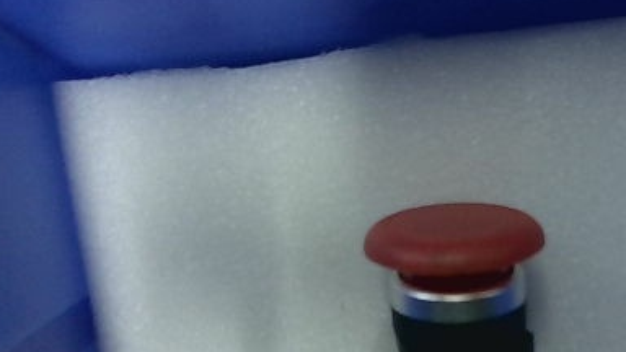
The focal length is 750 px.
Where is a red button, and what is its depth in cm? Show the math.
Position in the image: (454, 238)
Edge pixels: (365, 243), (543, 240)
Size in the image = √((543 - 365)² + (243 - 240)²) = 178 px
True size ≈ 4.1 cm
Depth = focal length · true size / size in the image = 750 · 4.1 / 178 = 17.3 cm
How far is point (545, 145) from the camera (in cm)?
19.0
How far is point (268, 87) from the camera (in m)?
0.188
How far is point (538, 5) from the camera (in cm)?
18.0
